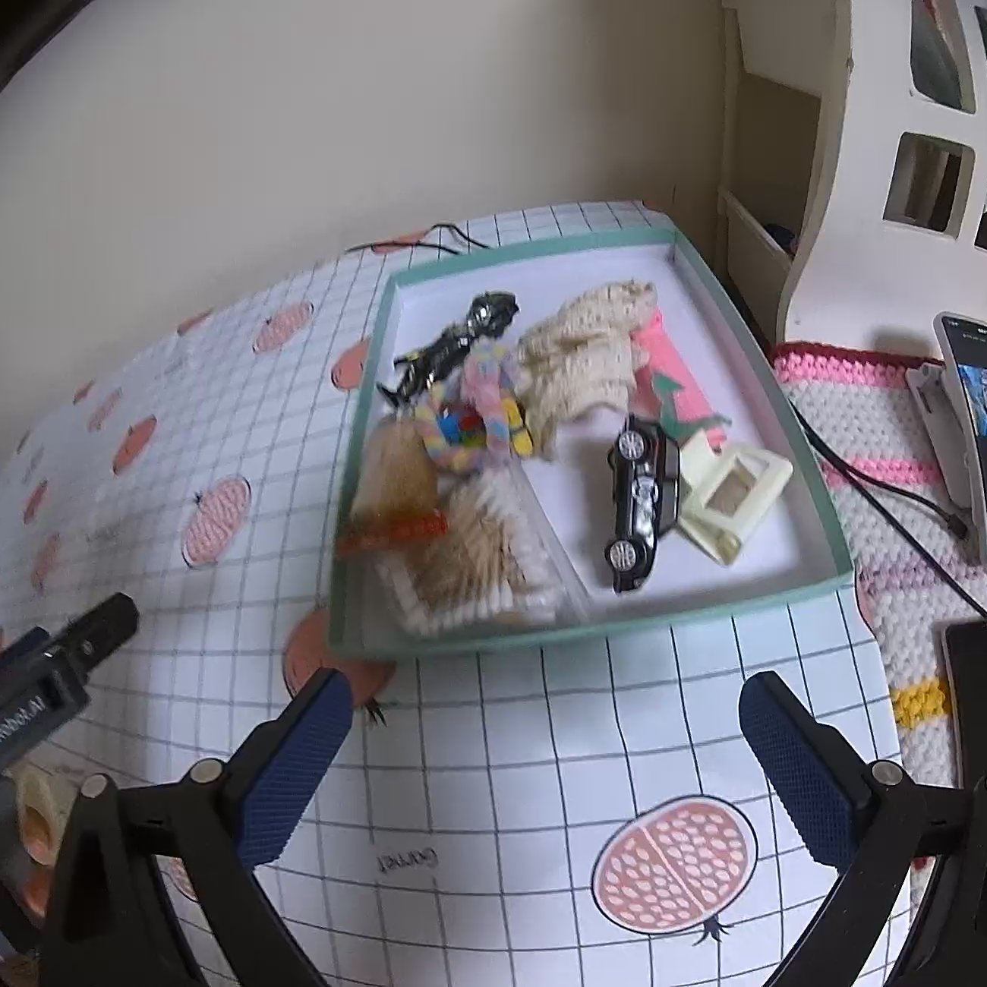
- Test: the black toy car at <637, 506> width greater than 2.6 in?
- no
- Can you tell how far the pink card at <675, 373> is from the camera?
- 8.8 in
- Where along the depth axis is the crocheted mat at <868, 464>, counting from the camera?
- 9.3 in
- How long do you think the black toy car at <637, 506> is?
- 2.7 in
